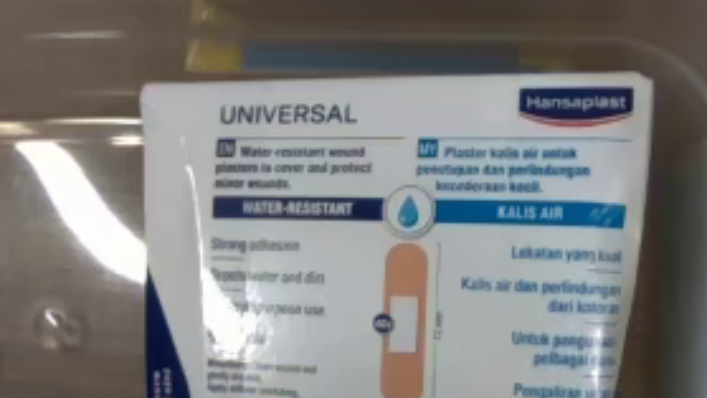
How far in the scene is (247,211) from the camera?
130 mm

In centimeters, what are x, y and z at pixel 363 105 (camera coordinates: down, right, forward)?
(-1.4, 0.2, 12.7)

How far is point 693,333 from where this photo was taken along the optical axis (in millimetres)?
187

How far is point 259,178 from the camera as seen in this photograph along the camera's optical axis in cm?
12.9

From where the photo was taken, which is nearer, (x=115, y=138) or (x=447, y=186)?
(x=447, y=186)

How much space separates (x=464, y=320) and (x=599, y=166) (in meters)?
0.029

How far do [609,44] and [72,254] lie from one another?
0.480ft

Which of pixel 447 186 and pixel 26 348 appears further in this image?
pixel 26 348

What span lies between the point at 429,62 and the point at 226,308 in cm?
9.6

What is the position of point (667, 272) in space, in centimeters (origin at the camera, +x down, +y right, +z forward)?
(1.7, 7.3, 18.9)

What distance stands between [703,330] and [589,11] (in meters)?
0.079

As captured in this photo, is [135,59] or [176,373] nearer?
[176,373]

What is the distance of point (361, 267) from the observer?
12.4 cm

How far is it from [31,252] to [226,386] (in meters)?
0.116

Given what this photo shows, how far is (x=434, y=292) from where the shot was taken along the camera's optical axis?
0.398ft

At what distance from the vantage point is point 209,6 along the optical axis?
216 mm

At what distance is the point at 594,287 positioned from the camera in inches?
4.60

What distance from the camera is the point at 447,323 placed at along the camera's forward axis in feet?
0.396

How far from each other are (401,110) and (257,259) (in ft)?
0.105

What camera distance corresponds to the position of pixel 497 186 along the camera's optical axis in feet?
0.394

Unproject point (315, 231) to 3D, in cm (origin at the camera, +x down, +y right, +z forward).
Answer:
(0.5, -0.6, 12.6)
